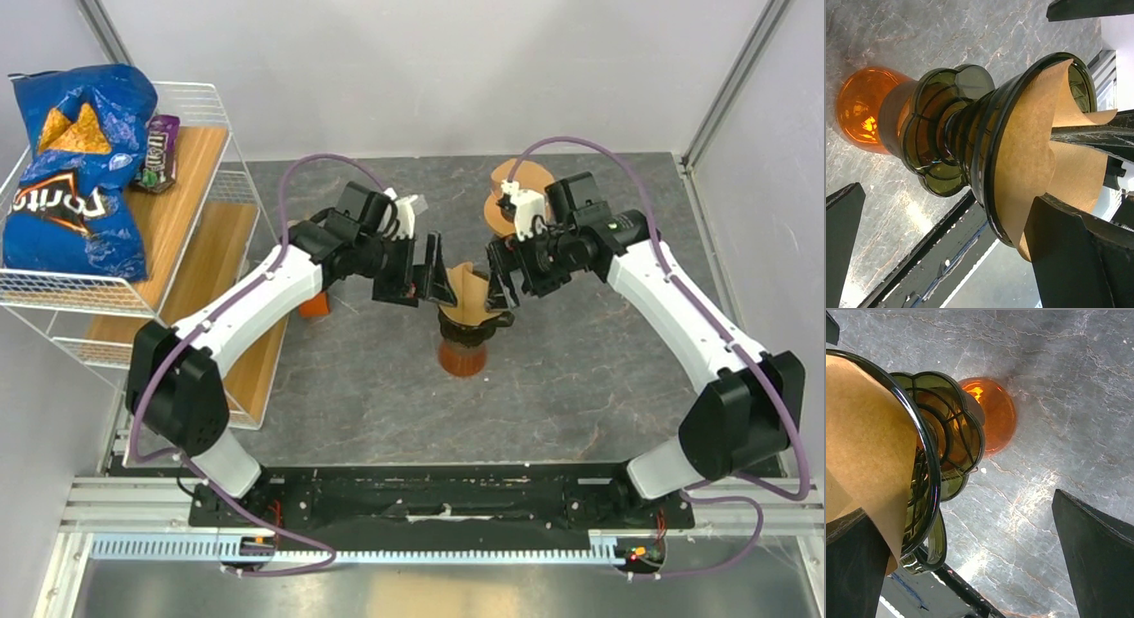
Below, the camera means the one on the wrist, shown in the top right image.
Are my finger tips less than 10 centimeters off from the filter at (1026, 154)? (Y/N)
Y.
